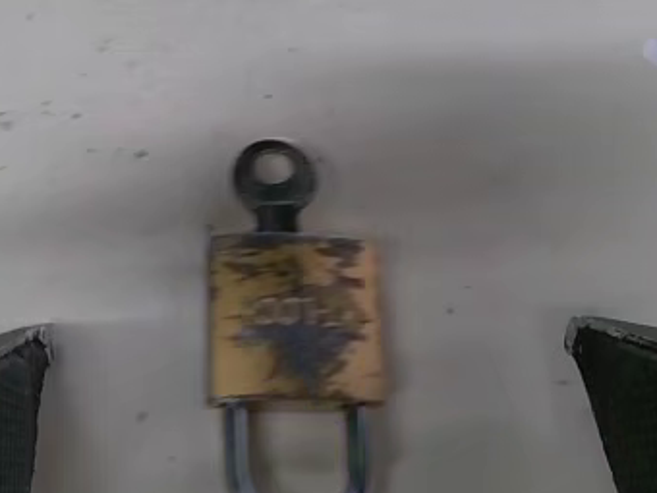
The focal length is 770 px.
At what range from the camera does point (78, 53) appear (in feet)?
0.374

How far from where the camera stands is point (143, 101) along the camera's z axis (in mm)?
113

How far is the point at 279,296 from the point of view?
0.326 ft

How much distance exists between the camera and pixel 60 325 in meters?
0.100

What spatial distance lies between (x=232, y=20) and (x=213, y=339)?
0.052 m

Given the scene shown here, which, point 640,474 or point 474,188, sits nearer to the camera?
point 640,474

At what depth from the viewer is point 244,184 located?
0.358 ft

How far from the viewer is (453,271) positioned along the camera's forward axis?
0.111 meters

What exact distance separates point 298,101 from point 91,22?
0.034 m

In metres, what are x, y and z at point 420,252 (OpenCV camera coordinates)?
(0.013, 0.001, 0.111)

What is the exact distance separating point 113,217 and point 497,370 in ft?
0.189

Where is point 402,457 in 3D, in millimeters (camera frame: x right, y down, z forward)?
(10, 28, 101)

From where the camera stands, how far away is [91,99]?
0.367ft

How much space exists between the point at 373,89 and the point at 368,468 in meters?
0.056

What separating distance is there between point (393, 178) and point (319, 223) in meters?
0.013

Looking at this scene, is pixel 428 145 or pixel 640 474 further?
pixel 428 145

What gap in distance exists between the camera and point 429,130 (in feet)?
0.388

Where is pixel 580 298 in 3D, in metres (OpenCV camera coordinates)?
(0.036, 0.008, 0.113)

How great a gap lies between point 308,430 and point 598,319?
0.137 feet

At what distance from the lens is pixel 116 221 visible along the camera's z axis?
10.6 cm
